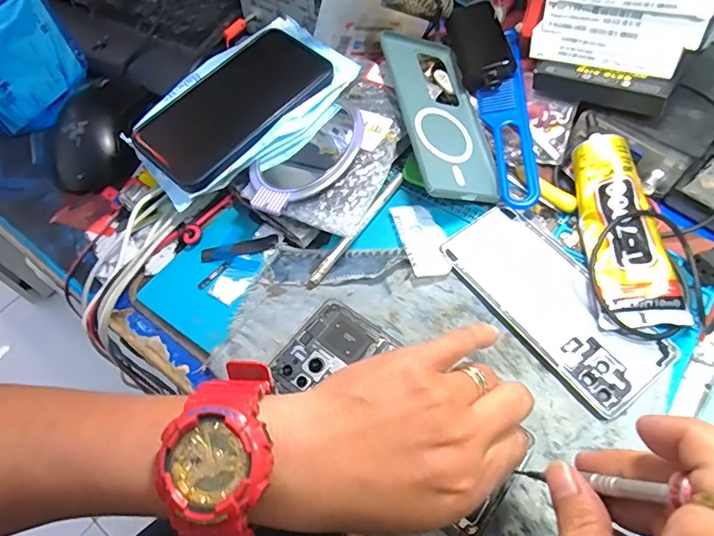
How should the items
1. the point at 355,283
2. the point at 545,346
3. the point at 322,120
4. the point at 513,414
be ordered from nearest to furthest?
the point at 513,414, the point at 545,346, the point at 355,283, the point at 322,120

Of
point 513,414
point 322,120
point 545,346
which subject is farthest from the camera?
point 322,120

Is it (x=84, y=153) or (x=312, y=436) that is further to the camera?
(x=84, y=153)

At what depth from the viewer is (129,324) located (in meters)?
0.36

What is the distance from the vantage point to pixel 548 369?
1.056ft

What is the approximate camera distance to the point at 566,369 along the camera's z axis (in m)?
0.32

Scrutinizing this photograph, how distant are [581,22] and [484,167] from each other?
12.9cm

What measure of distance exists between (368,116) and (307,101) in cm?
5.2

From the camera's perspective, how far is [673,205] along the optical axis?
384mm

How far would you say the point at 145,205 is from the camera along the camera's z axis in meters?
0.39

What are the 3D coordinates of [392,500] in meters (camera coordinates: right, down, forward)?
(0.016, 0.106, 0.221)

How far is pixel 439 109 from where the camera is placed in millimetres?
411

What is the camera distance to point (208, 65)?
0.42 meters

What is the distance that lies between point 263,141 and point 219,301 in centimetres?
12.7

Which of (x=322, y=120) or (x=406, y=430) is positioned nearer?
(x=406, y=430)

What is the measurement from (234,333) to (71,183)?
217mm

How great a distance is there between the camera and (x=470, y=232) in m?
0.38

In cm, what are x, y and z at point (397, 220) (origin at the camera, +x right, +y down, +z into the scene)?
(3.2, -3.8, 38.4)

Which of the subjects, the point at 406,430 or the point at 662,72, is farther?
the point at 662,72

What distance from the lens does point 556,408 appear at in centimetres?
30.7

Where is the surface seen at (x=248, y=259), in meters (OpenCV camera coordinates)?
(-0.084, -0.007, 0.376)

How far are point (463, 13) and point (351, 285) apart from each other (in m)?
0.28

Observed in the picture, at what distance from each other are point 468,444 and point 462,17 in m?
0.39
